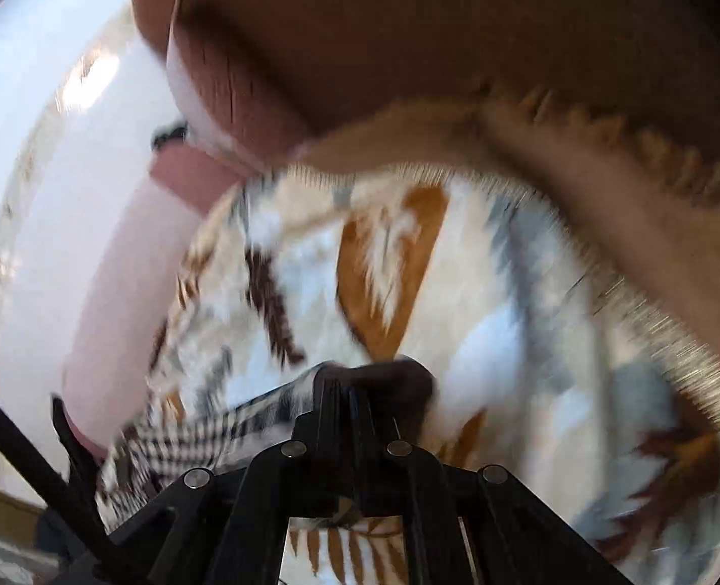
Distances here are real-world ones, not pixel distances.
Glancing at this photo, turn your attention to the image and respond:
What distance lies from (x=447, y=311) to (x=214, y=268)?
39.9 centimetres

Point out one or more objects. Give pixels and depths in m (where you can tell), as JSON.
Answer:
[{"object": "pink cushion", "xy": [132, 302], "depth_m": 0.486}, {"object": "shirt", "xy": [192, 443]}]

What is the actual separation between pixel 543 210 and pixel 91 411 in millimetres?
881

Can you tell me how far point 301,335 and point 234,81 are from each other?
46.7 centimetres

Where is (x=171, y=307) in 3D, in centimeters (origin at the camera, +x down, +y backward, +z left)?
(2.5, -51.2, 35.9)

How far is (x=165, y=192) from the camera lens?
0.480 metres

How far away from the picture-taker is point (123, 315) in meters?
0.485

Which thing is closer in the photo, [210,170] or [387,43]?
[387,43]

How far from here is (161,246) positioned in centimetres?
48.4

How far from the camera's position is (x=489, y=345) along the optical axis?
0.165m

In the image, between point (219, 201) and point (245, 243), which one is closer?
point (245, 243)

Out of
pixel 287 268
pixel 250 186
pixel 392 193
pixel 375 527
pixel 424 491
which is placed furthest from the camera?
pixel 250 186

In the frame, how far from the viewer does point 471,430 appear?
0.151 meters

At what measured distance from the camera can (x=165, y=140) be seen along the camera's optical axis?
0.571 meters

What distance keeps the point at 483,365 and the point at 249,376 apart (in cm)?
23.6

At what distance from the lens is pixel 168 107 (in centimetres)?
57.7

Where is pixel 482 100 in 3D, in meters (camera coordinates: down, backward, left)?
(-0.165, -0.214, -0.107)

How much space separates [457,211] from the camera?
0.700ft
